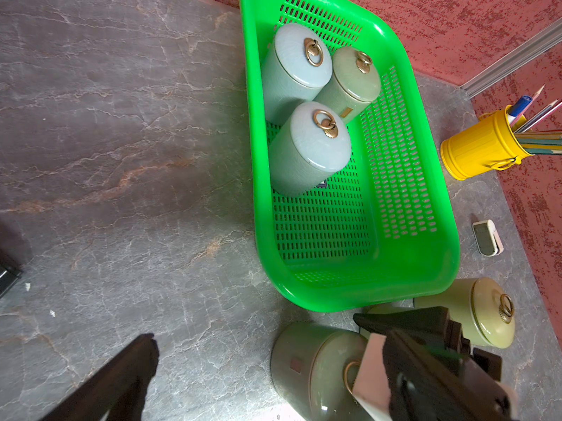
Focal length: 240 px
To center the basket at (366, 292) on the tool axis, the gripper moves 0.089 metres right and 0.074 metres down.
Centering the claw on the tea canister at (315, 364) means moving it 0.038 metres right and 0.108 metres down.
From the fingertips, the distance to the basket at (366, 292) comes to 0.153 metres.
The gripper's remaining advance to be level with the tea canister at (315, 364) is 0.058 metres.
